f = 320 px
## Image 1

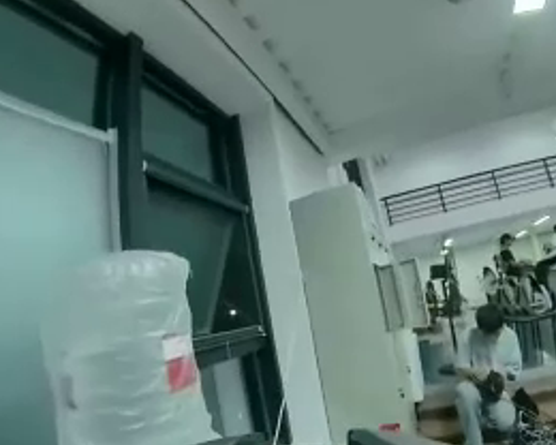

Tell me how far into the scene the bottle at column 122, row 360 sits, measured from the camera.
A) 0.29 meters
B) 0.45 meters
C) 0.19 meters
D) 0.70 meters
B) 0.45 meters
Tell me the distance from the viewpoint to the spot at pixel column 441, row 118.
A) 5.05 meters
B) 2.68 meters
B) 2.68 meters
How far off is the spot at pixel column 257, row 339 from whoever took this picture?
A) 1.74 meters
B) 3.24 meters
A) 1.74 meters
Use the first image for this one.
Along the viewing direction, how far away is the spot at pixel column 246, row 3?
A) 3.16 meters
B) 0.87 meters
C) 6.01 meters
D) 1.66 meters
D) 1.66 meters
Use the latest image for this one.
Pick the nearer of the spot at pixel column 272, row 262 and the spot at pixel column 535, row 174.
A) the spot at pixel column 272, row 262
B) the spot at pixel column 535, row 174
A) the spot at pixel column 272, row 262
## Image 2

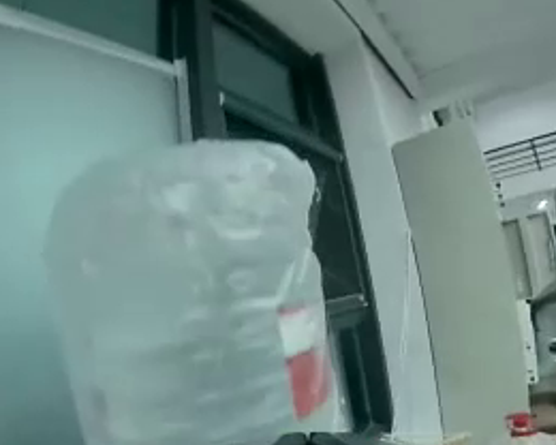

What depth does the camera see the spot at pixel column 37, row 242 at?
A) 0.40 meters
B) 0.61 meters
B) 0.61 meters
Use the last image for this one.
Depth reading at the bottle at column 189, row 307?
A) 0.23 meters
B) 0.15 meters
A) 0.23 meters
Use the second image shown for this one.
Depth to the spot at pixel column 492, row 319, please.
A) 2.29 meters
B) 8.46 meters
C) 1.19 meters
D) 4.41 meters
C) 1.19 meters
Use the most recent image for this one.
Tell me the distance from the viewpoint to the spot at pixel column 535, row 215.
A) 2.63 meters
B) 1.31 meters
B) 1.31 meters
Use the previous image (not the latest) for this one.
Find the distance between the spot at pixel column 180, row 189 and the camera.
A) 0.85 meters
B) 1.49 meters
B) 1.49 meters
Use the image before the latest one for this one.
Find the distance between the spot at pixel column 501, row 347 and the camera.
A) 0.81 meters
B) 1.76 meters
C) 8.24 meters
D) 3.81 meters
B) 1.76 meters
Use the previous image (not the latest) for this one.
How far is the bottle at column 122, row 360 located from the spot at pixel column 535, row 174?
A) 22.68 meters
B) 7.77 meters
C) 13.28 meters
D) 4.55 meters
B) 7.77 meters
